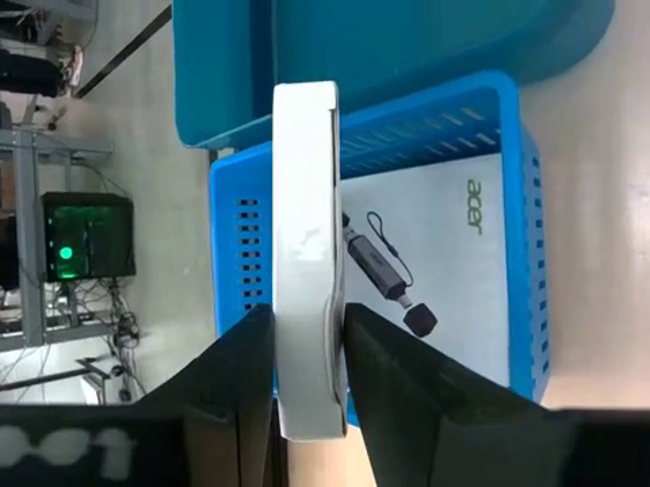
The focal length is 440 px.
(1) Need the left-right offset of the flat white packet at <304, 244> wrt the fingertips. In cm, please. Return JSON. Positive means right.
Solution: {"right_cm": -0.3}
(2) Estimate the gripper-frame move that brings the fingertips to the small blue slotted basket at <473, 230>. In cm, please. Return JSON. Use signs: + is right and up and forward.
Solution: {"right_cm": 6.1, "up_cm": 0.8, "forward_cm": 5.2}
